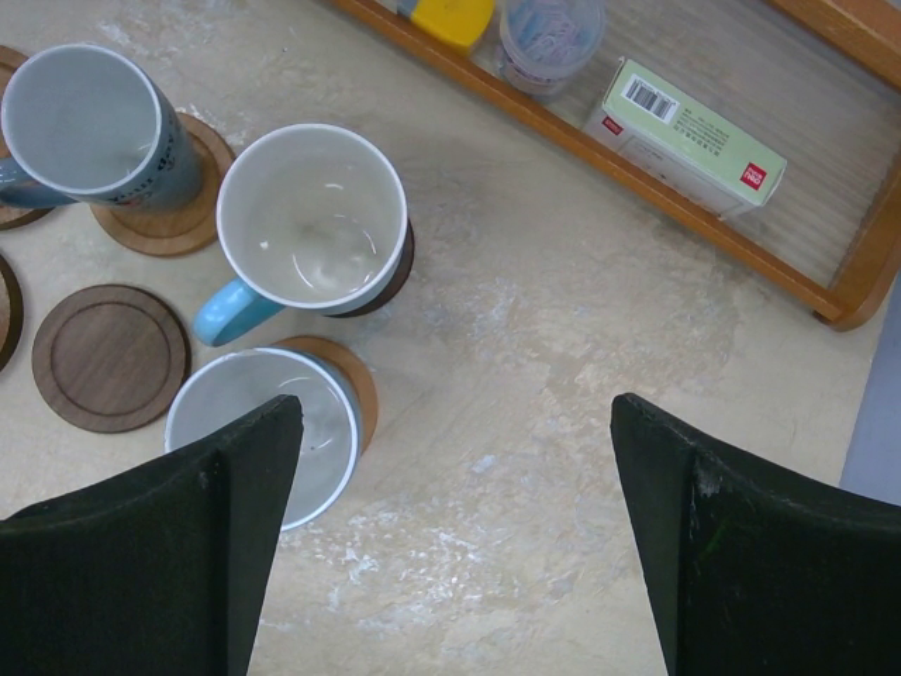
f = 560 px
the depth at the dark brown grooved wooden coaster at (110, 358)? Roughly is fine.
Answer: About 33 centimeters.
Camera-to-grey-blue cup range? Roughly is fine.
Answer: About 29 centimeters.
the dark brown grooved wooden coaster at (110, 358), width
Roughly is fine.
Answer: About 9 centimeters.
